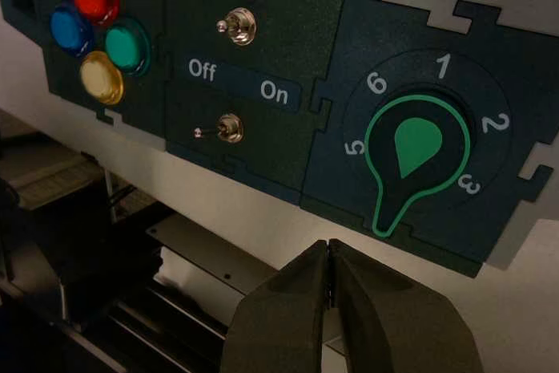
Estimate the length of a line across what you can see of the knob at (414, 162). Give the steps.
Real size ≈ 3.9 cm
Edges: (369, 167), (470, 156)
Apparent size = sqrt((470 - 369)^2 + (167 - 156)^2) = 102 px
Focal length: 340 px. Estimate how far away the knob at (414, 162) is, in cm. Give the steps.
Depth = focal length * real size / apparent size = 340 * 3.9 / 102 = 13.0 cm
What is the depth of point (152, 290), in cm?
42.1
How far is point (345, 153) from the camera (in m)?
0.171
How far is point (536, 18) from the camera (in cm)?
12.2
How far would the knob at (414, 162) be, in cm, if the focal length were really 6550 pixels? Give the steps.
Depth = focal length * real size / apparent size = 6550 * 3.9 / 102 = 250.4 cm
